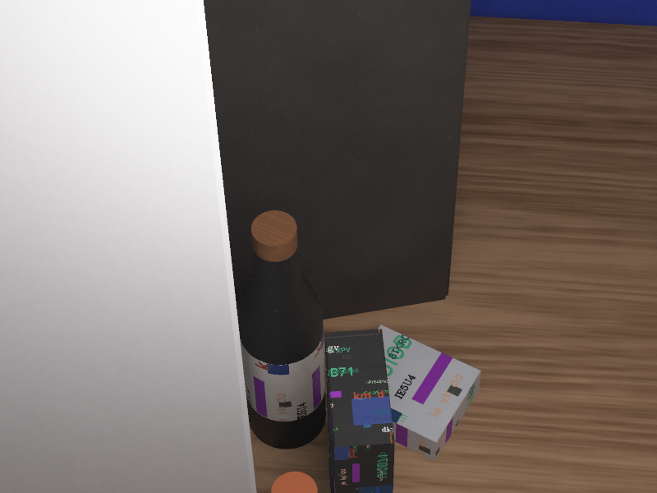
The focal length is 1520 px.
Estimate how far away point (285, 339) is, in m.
1.046
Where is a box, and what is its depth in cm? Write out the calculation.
Location: (359, 413)
Endpoints: (327, 412), (390, 410)
Span in pixels = √((390 − 327)² + (412 − 410)²) = 63 px
True span ≈ 4.0 cm
Depth = focal length × true span ÷ span in pixels = 1520 × 4.0 ÷ 63 = 96.5 cm
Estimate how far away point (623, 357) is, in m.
1.205
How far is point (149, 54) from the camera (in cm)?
58.9
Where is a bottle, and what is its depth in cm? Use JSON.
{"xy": [282, 339], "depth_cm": 104.6}
